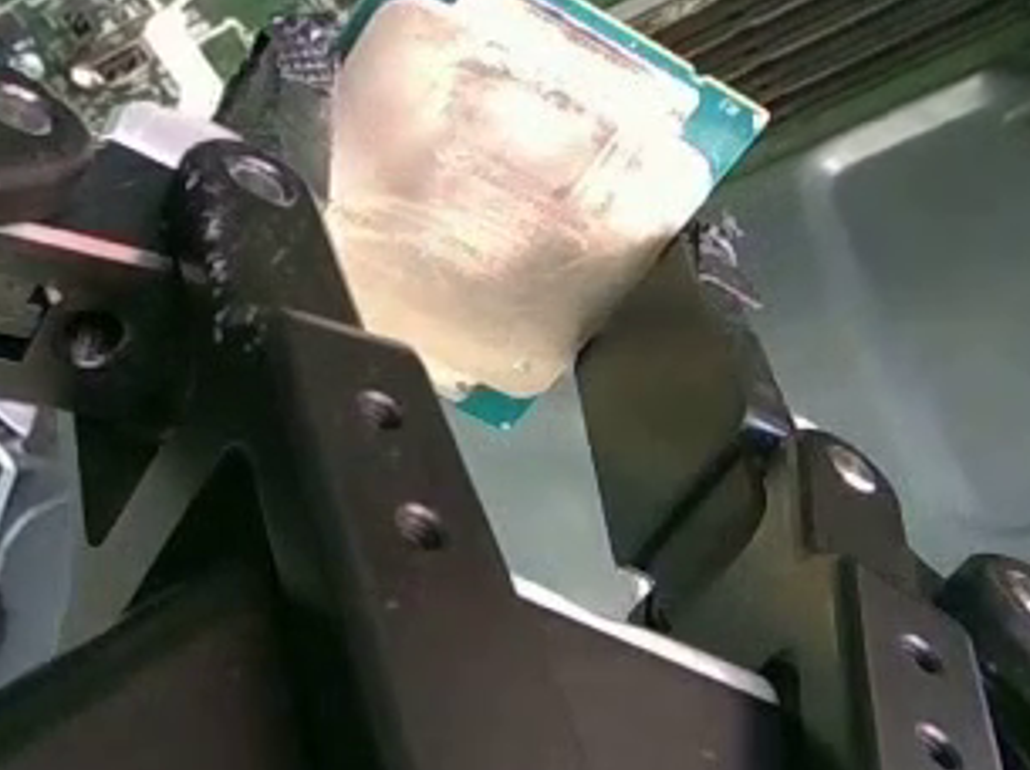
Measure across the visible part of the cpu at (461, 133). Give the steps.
Physical size ≈ 4.3 cm
Opposite edges: (341, 32), (636, 280)
Apparent size = √((636 − 341)² + (280 − 32)²) = 385 px
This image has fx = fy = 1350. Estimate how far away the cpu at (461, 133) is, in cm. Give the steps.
Depth = focal length × physical size / apparent size = 1350 × 4.3 / 385 = 15.1 cm
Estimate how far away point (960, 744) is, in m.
0.087
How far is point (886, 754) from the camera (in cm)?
8.1
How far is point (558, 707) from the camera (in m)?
0.072
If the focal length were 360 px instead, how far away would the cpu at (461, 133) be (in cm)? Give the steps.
Depth = focal length × physical size / apparent size = 360 × 4.3 / 385 = 4.0 cm
